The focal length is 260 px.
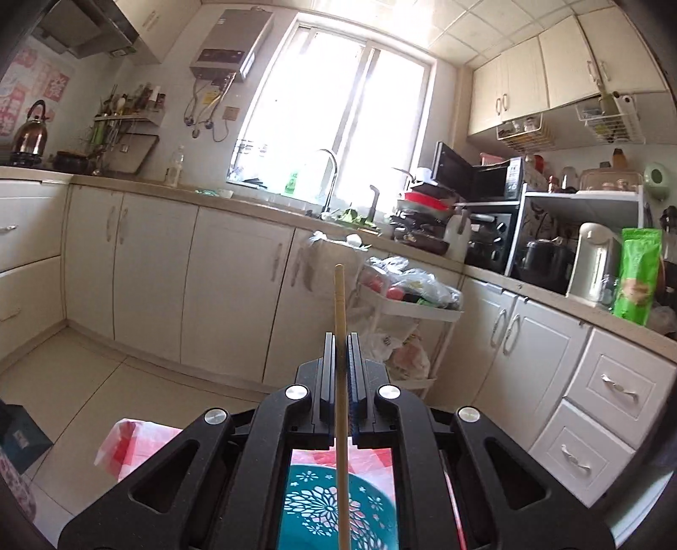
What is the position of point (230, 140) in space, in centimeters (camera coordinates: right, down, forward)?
(-60.6, -77.0, 126.3)

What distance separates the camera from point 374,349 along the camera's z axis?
79.2 centimetres

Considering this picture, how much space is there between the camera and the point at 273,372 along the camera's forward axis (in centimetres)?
100.9

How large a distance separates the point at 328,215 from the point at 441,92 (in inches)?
51.03

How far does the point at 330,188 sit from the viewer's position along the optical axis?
1.303 meters

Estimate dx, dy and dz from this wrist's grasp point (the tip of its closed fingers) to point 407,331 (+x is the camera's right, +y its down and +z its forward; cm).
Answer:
(21.7, 13.7, 63.4)

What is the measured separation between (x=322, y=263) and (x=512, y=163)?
1.142 metres

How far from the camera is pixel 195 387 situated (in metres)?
0.924

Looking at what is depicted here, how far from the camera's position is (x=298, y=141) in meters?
1.427

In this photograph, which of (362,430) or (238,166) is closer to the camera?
(362,430)

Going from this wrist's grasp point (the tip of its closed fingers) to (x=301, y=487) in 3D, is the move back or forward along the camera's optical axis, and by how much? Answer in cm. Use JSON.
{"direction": "forward", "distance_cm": 4.1}

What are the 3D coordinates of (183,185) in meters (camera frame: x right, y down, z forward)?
(-0.864, -0.509, 1.229)

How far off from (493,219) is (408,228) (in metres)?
0.506

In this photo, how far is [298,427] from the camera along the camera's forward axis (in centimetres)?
6.8

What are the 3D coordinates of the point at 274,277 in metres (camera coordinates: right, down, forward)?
(-0.224, 0.009, 0.929)

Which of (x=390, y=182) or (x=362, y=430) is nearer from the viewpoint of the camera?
(x=362, y=430)

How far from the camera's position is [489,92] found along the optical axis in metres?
1.165

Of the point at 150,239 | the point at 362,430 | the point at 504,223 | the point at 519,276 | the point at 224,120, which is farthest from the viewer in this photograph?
the point at 224,120

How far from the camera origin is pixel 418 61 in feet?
4.663

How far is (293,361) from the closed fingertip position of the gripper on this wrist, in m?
0.946

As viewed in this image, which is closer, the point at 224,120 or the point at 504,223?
the point at 504,223

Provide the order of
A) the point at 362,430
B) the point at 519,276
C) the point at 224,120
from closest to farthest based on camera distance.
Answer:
the point at 362,430 < the point at 519,276 < the point at 224,120

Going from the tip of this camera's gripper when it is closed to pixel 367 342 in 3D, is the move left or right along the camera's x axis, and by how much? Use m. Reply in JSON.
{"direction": "right", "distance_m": 0.095}

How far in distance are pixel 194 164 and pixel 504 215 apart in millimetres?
1659

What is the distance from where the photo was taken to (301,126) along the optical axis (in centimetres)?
141.3

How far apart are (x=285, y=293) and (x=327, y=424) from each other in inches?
35.19

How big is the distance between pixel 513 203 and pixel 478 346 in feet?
2.243
